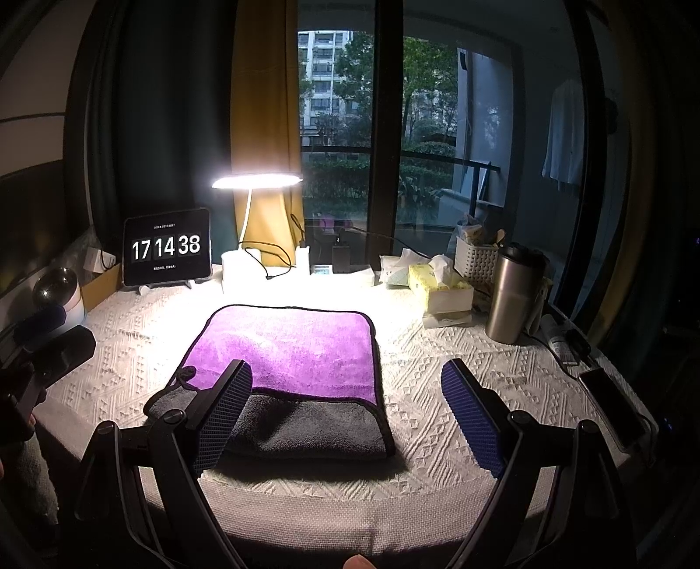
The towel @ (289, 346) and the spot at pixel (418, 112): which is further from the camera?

Looks like the spot at pixel (418, 112).

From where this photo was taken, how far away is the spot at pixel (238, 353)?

It's roughly 37.3 cm from the lens.

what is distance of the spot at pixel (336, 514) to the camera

That's 17.8 cm.

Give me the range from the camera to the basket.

54.7 cm, roughly.

